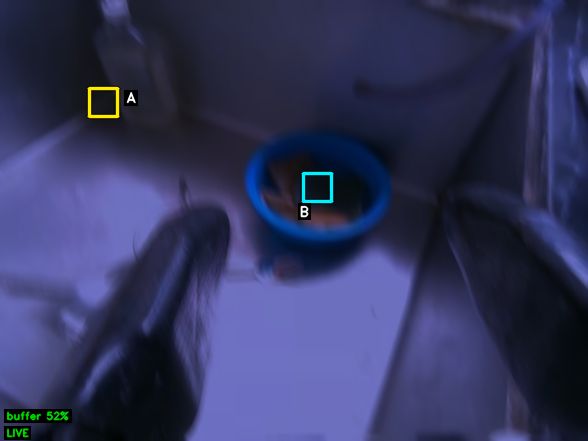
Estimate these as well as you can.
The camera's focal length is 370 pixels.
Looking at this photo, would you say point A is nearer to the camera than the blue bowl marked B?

no

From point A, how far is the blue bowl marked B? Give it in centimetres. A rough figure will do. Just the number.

35

